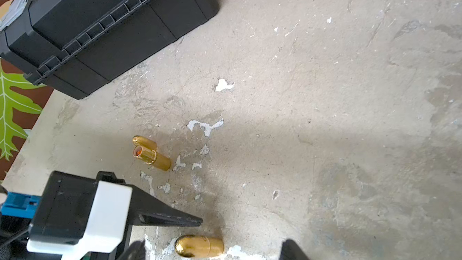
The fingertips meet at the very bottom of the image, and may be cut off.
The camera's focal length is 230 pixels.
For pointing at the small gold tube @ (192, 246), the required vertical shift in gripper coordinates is down.
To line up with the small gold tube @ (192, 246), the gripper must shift left.
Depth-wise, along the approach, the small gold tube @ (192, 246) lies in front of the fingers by 7.9 centimeters.
